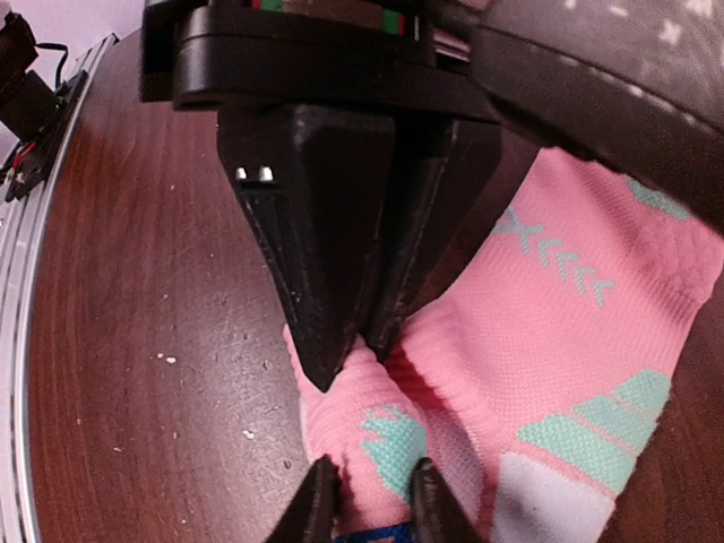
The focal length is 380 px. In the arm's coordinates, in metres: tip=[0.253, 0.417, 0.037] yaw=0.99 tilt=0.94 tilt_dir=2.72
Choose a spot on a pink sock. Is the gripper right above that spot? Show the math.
Pink sock: at (546, 353)
Where the gripper would land: (373, 474)
Gap right in the image: about 0.054 m
Gap up in the image: about 0.033 m
Image right, in the arm's axes = (cos(yaw), sin(yaw)) = (cos(0.99), sin(0.99)) = (0.549, 0.836)
Image up, in the arm's axes = (-sin(yaw), cos(yaw)) = (-0.836, 0.549)
Move = gap right * image right + gap up * image up = 0.054 * (0.549, 0.836) + 0.033 * (-0.836, 0.549) = (0.002, 0.063) m
Target = tip + move = (0.253, 0.417) + (0.002, 0.063) = (0.255, 0.480) m
Length of the move = sqrt(0.002^2 + 0.063^2) = 0.063 m
Lined up (within 0.02 m)? 0.063 >= 0.02, so no
